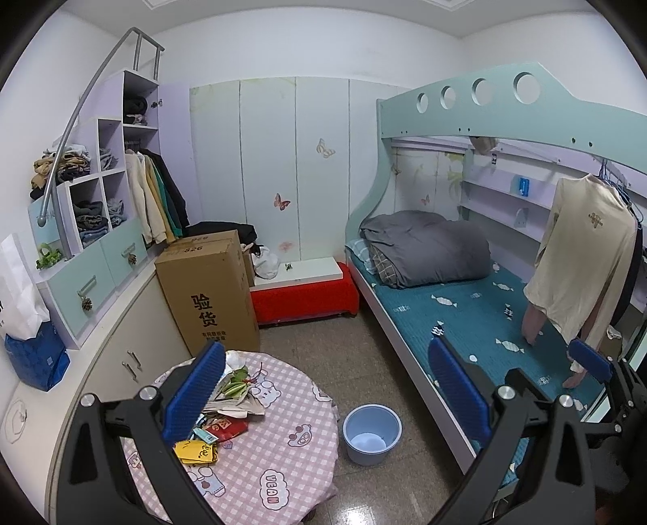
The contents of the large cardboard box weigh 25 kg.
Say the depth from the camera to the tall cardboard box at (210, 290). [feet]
approx. 4.0 ft
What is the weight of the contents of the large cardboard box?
The contents of the large cardboard box weigh 25 kg.
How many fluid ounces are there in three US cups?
There are 24 US fluid ounces in three US cups.
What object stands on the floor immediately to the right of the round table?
A light blue bucket
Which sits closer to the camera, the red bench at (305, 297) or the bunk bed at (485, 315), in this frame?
the bunk bed
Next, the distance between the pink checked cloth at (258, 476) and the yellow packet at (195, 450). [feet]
approx. 0.5 ft
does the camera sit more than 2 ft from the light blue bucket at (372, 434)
yes
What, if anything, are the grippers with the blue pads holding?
Nothing
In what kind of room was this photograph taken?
A bedroom
